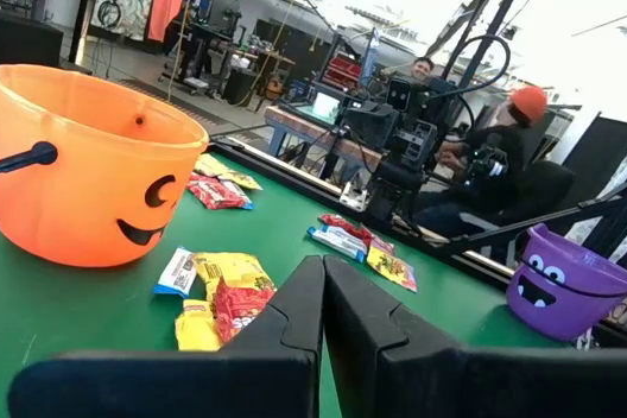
Input: Would the yellow packet seen at (198, 339) be on the right or left hand side of a person looking over the camera's shoulder?
Output: Left.
Input: To blur out the yellow packet seen at (198, 339) for privacy, which half of the image should I blur, right or left?
Output: Left.
